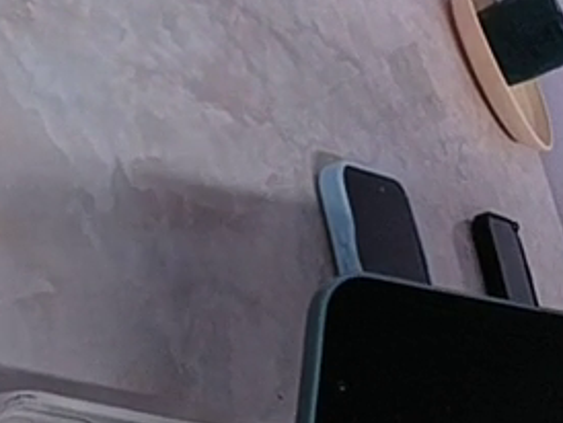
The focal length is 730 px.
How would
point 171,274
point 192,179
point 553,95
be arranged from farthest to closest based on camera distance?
point 553,95 → point 192,179 → point 171,274

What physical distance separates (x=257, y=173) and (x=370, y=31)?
20.6cm

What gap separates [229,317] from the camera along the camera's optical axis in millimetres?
237

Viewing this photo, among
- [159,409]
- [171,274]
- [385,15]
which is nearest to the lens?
[159,409]

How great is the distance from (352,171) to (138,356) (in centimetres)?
15.3

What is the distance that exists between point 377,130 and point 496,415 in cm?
23.8

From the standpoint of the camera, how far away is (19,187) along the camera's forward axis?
7.15 inches

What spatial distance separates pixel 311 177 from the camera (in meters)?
0.317

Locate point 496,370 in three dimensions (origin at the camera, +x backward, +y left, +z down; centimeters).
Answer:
(-18.4, -5.7, 4.2)

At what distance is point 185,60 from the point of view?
26.7 centimetres

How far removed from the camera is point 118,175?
215mm

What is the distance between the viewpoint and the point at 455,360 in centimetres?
17.9

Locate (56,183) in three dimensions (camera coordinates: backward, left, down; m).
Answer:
(-0.193, 0.062, -0.007)

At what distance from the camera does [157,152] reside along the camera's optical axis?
0.234 meters

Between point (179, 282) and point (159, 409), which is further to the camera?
point (179, 282)

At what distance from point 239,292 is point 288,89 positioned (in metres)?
0.117

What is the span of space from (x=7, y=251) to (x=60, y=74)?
6.3 cm

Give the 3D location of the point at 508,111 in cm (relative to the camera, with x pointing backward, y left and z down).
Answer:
(-62.6, -20.4, -8.6)

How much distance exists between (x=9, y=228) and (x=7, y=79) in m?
0.045

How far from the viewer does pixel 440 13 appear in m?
0.625

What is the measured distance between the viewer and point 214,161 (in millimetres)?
259

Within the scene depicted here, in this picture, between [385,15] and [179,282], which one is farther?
[385,15]

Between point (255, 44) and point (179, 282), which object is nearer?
point (179, 282)
